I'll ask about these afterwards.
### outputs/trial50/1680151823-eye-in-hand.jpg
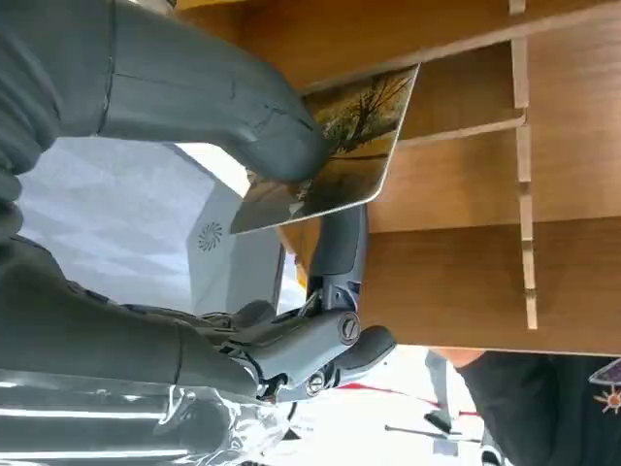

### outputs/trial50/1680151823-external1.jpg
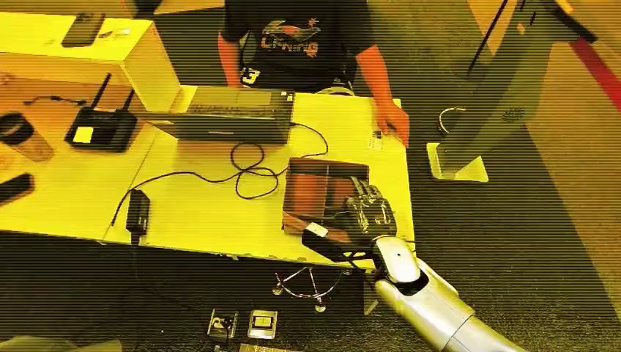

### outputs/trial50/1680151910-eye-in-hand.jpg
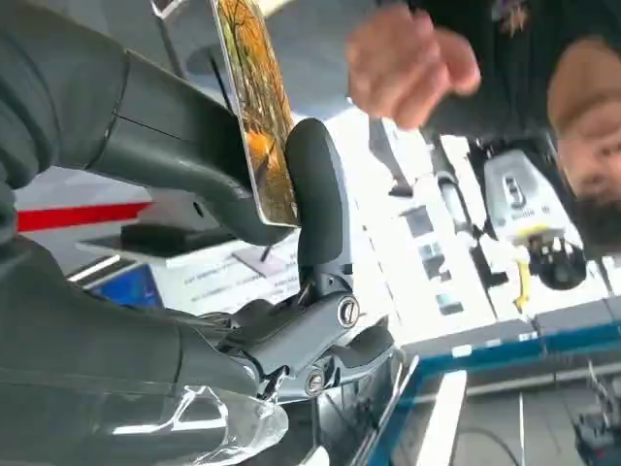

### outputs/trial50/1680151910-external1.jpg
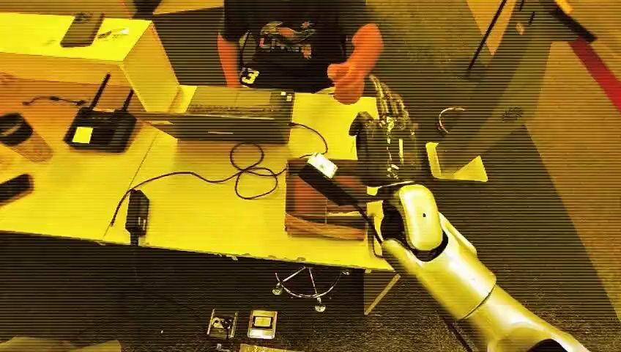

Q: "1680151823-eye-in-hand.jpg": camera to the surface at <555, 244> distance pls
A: Approximately 217 millimeters
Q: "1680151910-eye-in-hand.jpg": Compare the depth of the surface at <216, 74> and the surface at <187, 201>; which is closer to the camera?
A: The surface at <187, 201>
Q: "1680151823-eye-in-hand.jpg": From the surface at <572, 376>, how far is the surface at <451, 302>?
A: Approximately 660 millimeters
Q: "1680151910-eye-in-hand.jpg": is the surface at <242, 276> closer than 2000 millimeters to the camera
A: No
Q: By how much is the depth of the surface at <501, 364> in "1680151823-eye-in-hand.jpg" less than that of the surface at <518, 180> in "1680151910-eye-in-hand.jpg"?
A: 979 millimeters
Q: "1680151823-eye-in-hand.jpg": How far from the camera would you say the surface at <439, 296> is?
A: Approximately 234 millimeters
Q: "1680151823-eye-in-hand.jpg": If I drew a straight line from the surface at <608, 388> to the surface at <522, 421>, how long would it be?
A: Approximately 154 millimeters
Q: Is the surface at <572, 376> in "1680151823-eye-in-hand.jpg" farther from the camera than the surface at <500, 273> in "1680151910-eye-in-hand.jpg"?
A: No
